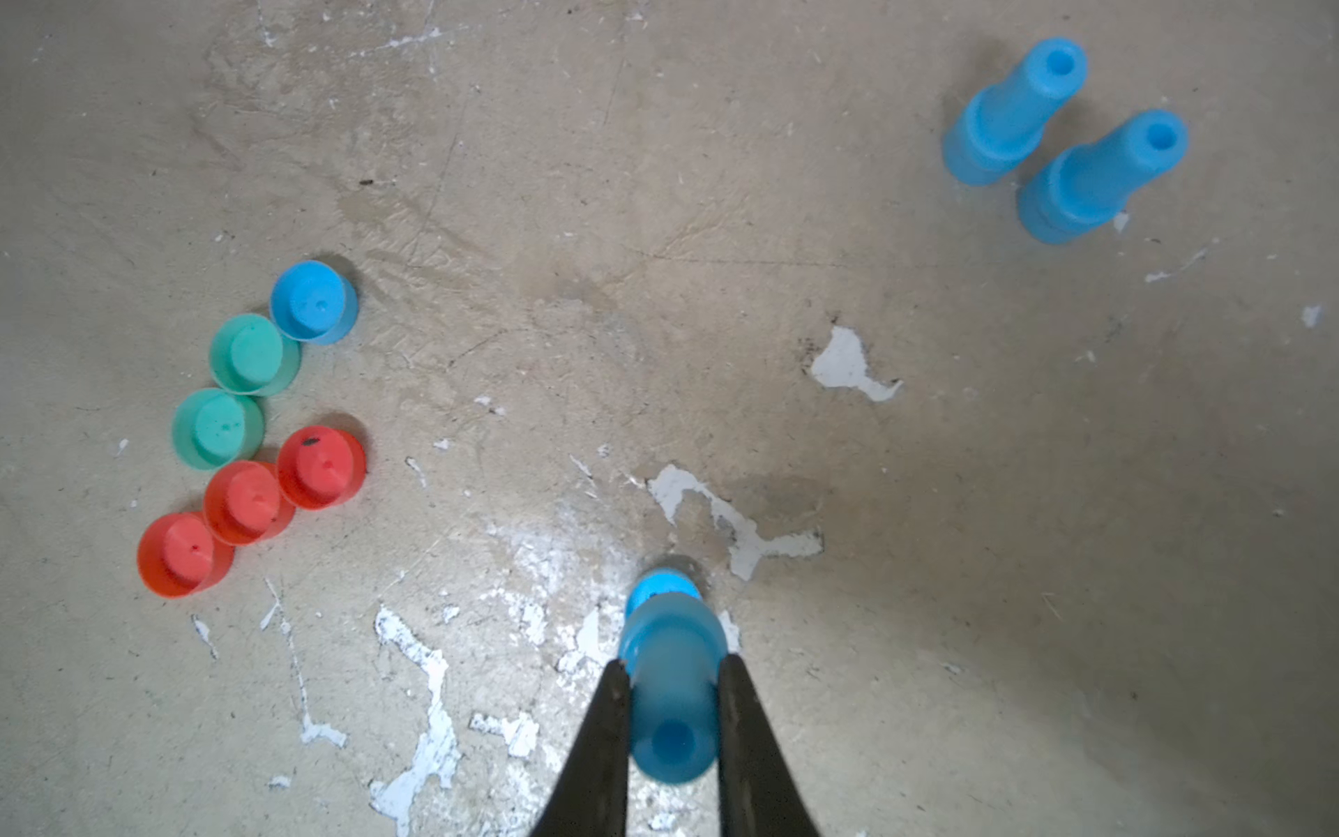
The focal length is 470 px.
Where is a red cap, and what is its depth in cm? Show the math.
Location: (323, 460)
Endpoints: (276, 467), (365, 467)
Span in the image = 365 - 276 = 89 px
Real span ~ 3.1 cm
Depth = focal length * real span / span in the image = 470 * 3.1 / 89 = 16.4 cm
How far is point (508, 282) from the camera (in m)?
0.17
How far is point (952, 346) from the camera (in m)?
0.17
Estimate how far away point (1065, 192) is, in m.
0.15
